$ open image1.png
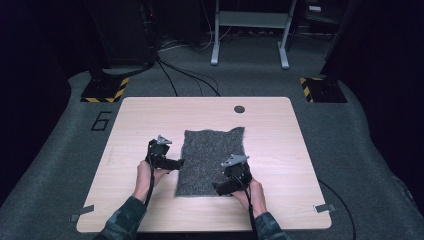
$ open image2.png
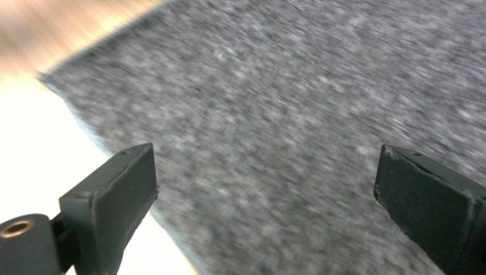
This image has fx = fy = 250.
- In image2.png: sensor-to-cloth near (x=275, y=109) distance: 0.159 m
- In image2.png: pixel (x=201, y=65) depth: 0.176 m
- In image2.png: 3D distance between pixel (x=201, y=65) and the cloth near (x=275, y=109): 0.063 m
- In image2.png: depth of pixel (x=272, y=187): 0.139 m
